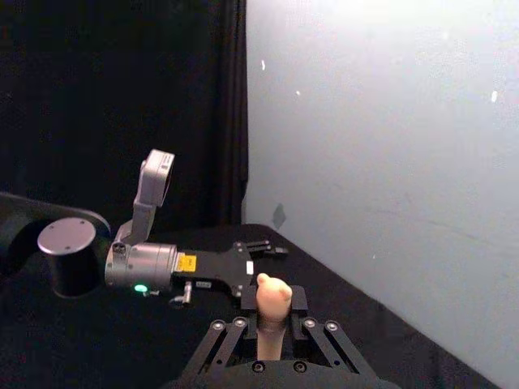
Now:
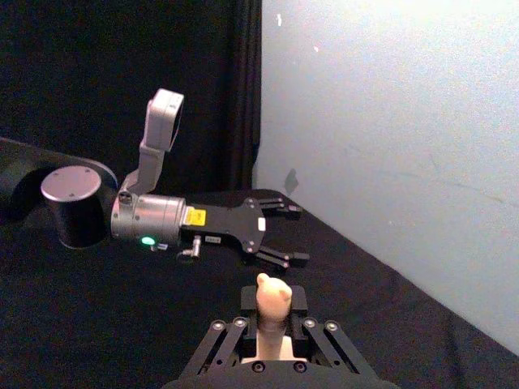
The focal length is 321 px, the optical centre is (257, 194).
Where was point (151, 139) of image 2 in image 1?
[144, 196]
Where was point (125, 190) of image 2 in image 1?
[119, 241]
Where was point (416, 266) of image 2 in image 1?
[401, 299]
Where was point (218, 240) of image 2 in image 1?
[208, 285]
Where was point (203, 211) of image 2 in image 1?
[194, 257]
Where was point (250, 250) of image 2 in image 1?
[239, 294]
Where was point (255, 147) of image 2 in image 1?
[244, 183]
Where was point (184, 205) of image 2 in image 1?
[175, 252]
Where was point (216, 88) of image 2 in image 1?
[205, 128]
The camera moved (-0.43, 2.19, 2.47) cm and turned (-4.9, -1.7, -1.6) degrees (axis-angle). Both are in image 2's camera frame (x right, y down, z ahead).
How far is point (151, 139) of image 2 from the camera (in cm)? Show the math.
In image 1: (144, 196)
Lens distortion: small
Without the rotation = (144, 196) rotated by (4.9, 1.7, 1.6) degrees = (155, 166)
Disparity in y = 166 - 139 = 27 px
Pixels from centre = 166 - 194 = -28 px
Depth = (focal length × move down - pixels from centre × move ahead) / disparity = (321 × 2.19 - (-28) × 2.47) / 27 = (702.99 - (-69.16)) / 27 = 772.15 / 27 = 28.6 cm
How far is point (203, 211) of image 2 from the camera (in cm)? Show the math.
In image 1: (194, 257)
Lens distortion: small
Without the rotation = (194, 257) rotated by (4.9, 1.7, 1.6) degrees = (203, 227)
Disparity in y = 227 - 211 = 16 px
Pixels from centre = 227 - 194 = 33 px
Depth = (focal length × move down - pixels from centre × move ahead) / disparity = (321 × 2.19 - 33 × 2.47) / 16 = (702.99 - 81.51) / 16 = 621.48 / 16 = 38.8 cm
